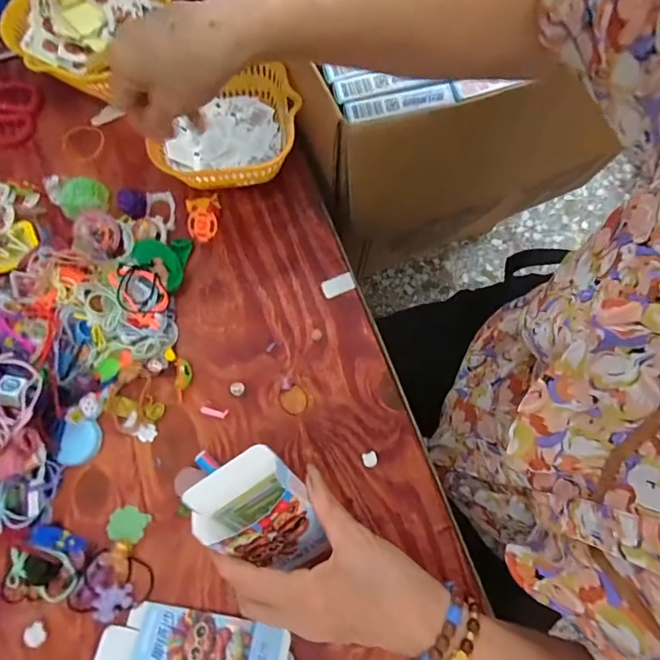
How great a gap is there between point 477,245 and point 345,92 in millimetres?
828

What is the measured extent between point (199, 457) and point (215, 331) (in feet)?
0.378

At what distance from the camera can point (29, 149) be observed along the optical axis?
1.525 feet

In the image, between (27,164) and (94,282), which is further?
(27,164)

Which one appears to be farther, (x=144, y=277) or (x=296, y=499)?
(x=144, y=277)

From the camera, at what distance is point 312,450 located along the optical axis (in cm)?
39.0

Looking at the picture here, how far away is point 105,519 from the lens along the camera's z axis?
0.376 metres

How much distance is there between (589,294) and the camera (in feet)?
0.834

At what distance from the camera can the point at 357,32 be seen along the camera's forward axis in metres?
0.276

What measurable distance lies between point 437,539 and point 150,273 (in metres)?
0.352

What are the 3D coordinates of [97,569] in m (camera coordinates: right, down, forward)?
(-0.190, 0.196, 0.357)

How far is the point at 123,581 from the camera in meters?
0.359

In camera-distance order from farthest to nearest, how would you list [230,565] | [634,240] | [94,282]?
[94,282]
[230,565]
[634,240]

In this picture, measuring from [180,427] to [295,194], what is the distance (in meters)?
0.257

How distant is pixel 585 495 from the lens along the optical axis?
259 mm

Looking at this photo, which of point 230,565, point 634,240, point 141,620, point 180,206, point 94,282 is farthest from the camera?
point 180,206

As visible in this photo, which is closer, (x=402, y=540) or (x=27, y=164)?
(x=402, y=540)

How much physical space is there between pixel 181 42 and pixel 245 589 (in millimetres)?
351

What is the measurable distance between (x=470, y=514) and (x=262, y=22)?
0.434 metres

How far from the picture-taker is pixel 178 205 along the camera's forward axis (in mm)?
452

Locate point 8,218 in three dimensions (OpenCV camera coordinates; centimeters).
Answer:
(-31.6, -11.0, 42.9)

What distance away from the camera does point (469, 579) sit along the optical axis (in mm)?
366

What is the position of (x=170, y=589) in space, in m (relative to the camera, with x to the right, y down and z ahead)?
(-0.133, 0.216, 0.364)
